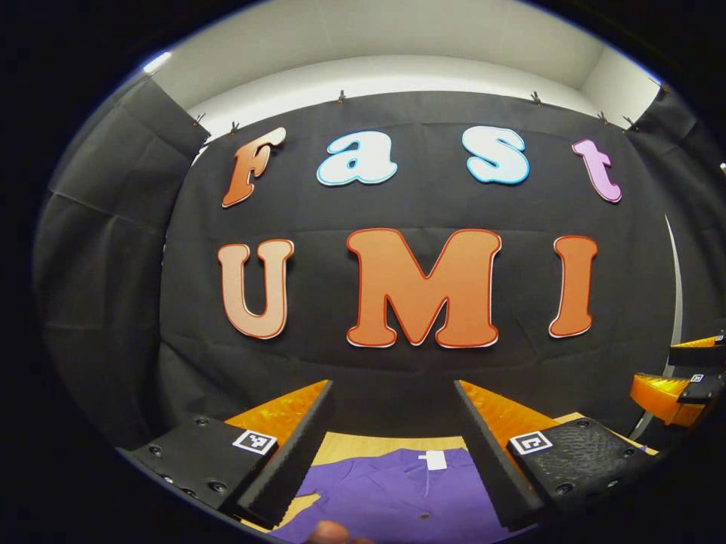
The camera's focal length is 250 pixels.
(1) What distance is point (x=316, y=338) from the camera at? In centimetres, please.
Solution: 47.2 centimeters.
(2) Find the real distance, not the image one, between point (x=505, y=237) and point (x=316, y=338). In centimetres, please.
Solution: 44.5 centimeters.
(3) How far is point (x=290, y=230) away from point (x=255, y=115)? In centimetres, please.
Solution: 54.7 centimeters.
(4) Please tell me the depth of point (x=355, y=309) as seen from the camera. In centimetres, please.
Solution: 46.3 centimeters.
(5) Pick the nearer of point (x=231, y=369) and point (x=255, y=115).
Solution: Point (x=231, y=369).
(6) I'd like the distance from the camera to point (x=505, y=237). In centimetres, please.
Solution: 41.2 centimeters.
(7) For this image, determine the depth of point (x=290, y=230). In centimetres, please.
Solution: 50.5 centimeters.
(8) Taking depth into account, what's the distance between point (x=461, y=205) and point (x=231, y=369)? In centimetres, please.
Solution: 69.6 centimeters.
